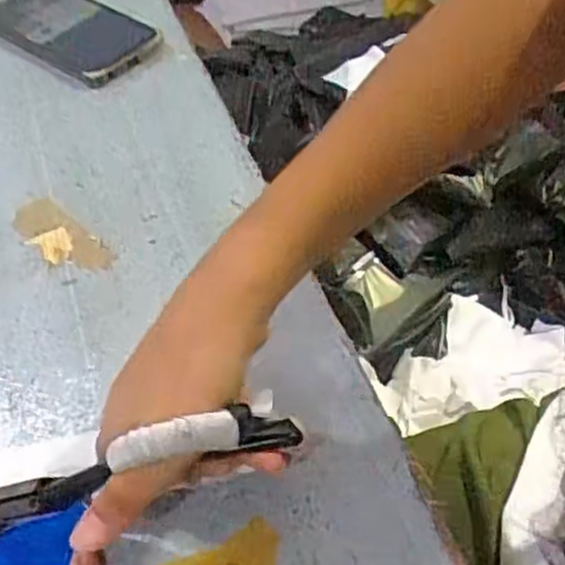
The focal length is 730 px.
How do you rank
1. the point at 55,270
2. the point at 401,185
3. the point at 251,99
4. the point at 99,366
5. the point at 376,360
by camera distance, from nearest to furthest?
the point at 401,185, the point at 99,366, the point at 55,270, the point at 376,360, the point at 251,99

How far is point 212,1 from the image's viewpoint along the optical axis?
7.122 feet

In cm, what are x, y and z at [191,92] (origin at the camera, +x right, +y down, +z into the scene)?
(-7.2, -15.3, 59.3)

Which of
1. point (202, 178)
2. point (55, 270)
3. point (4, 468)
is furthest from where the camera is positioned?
point (202, 178)

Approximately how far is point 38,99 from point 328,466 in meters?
0.41

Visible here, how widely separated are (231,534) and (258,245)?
0.14 metres

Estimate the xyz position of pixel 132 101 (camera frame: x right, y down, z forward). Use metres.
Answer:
(-0.118, -0.143, 0.588)

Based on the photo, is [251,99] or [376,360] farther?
[251,99]

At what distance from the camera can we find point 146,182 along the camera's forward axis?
1.735ft

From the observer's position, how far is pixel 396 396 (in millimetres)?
1020

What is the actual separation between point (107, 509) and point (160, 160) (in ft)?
0.99

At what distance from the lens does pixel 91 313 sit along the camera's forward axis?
0.45 meters

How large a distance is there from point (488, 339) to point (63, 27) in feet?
2.40

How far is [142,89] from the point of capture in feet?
1.98

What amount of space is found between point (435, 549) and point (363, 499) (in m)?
0.04

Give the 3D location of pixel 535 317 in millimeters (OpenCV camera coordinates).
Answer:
(396, 55, 1130)

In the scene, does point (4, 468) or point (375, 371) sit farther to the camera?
point (375, 371)

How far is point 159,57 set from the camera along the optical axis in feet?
2.08

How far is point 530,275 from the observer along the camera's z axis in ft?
3.74

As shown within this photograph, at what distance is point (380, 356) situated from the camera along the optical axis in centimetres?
103.2

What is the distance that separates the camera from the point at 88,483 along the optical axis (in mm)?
327

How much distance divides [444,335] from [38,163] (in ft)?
2.27

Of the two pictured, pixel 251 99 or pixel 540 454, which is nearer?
pixel 540 454
